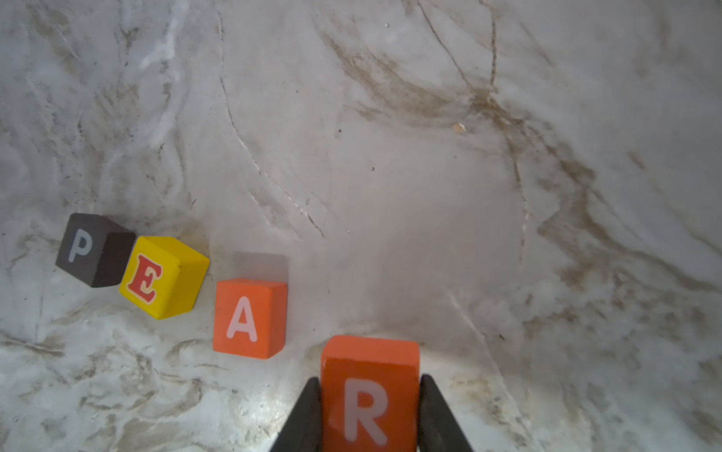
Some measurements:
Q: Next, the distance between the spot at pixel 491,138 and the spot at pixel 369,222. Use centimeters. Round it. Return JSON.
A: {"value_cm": 6}
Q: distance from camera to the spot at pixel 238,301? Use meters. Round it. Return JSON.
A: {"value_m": 0.14}
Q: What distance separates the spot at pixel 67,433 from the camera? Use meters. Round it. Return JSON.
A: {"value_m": 0.18}
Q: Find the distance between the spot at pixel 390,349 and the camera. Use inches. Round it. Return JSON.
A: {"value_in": 4}
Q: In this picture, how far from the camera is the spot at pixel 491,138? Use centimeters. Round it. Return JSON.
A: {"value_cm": 12}
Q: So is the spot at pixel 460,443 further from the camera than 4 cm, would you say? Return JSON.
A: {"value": true}
